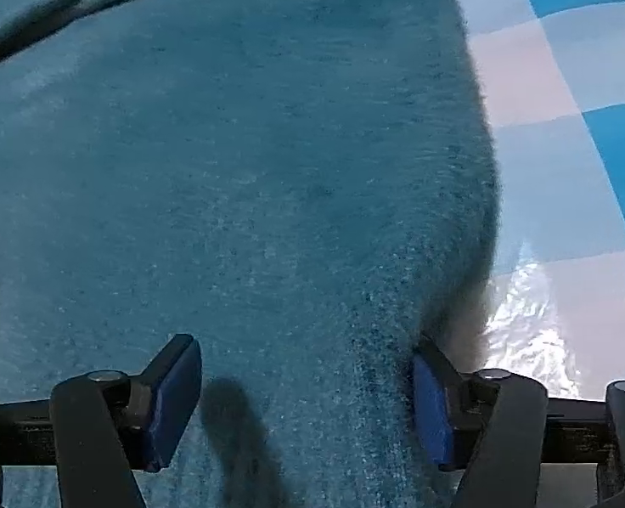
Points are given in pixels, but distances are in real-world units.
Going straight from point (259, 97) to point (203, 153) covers 1.3 inches.
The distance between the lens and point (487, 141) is 7.6 inches.
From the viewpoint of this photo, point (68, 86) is 12.2 inches away.
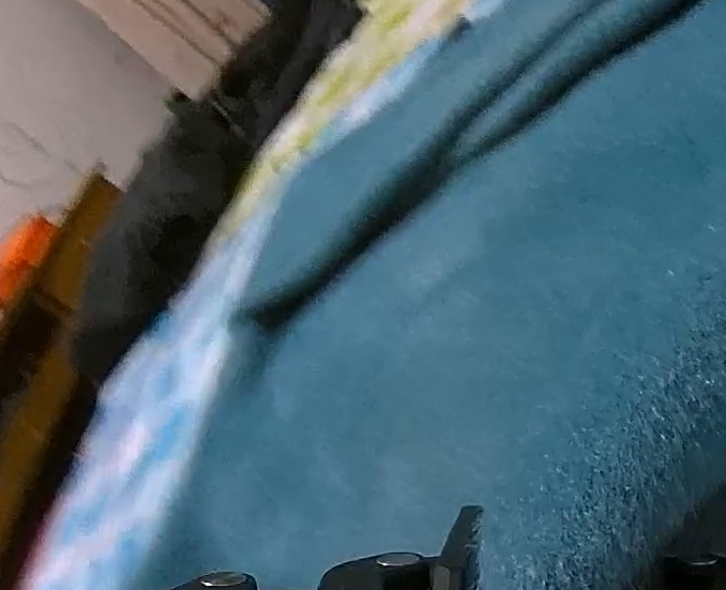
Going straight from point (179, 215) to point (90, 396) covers 25.3 inches.
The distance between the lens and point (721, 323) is 4.5 inches.
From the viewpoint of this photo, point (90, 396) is 59.6 inches away.
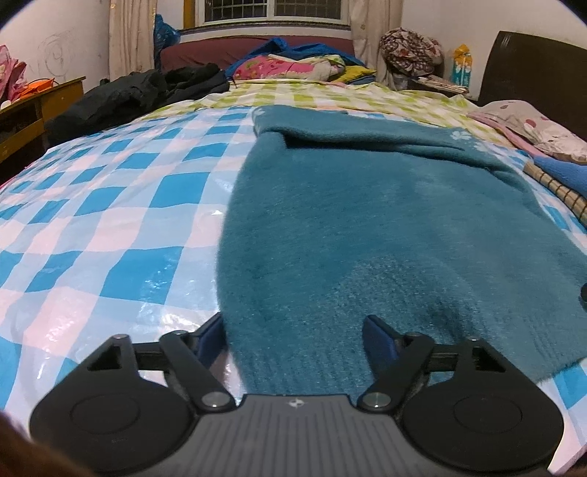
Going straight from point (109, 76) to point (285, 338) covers 104.6 inches.
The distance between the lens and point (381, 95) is 36.4 inches.
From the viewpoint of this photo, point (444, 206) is 9.8 inches away.
